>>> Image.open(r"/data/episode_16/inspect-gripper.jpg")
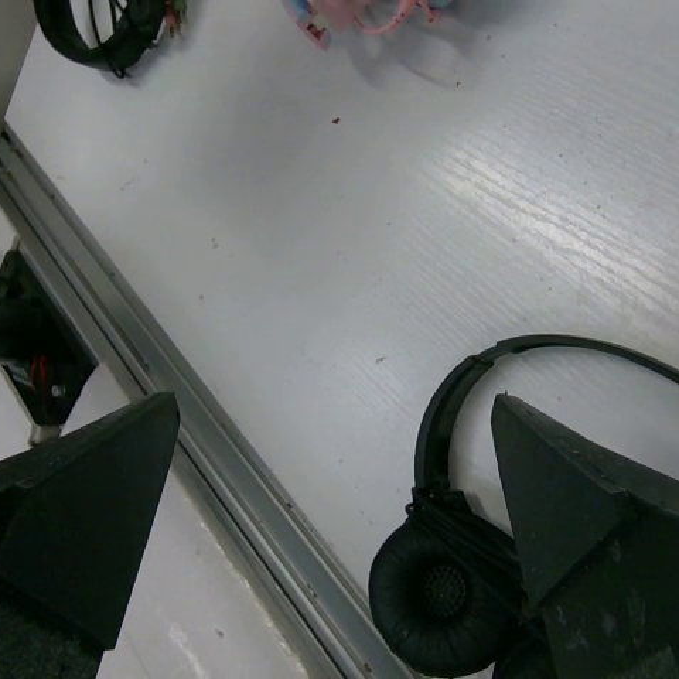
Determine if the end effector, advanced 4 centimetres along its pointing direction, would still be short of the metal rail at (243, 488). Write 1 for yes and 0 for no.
1
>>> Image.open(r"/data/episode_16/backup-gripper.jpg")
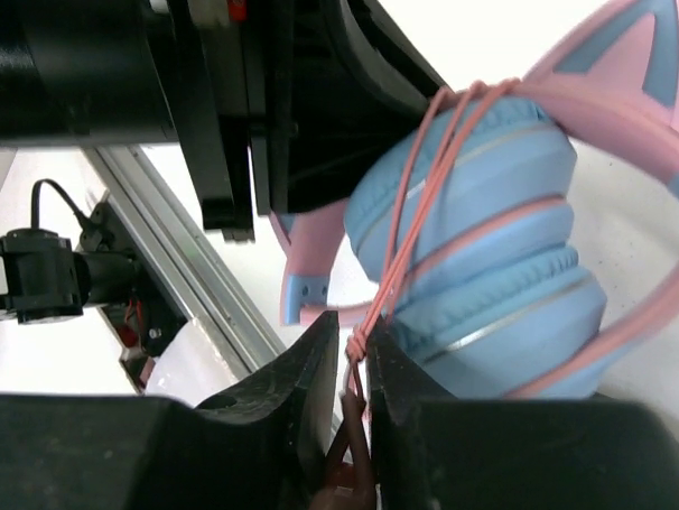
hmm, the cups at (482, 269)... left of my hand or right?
right
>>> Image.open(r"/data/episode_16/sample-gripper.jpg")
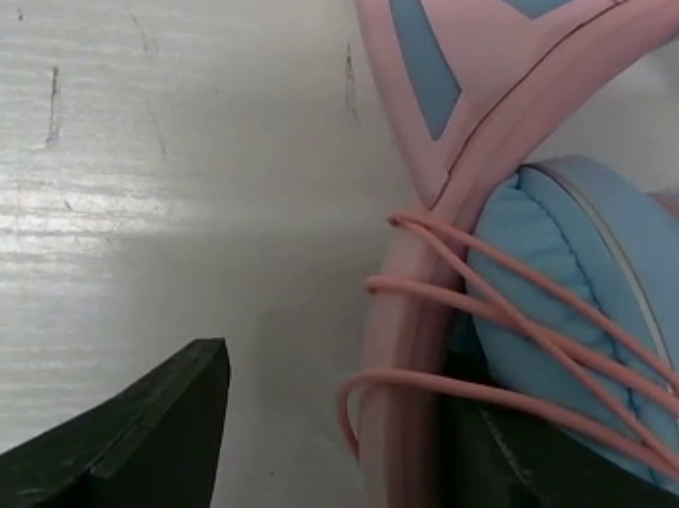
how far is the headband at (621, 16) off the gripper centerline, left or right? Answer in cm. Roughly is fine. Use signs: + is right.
5
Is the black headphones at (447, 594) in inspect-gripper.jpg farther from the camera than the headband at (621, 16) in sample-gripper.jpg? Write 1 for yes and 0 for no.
1
